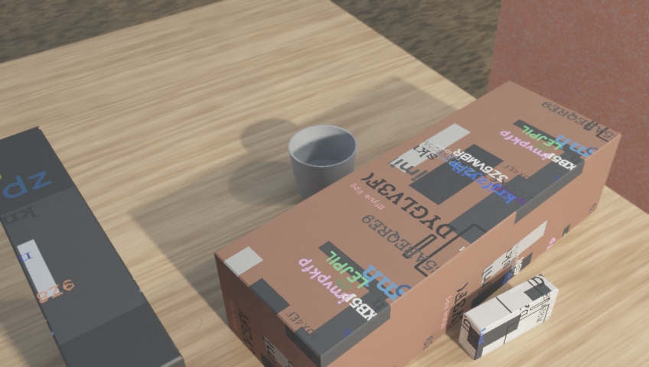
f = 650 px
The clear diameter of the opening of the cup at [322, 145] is 4.6 cm.
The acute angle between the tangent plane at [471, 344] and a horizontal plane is 90°.
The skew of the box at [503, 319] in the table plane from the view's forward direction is 62°.
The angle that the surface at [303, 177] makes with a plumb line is 5°.
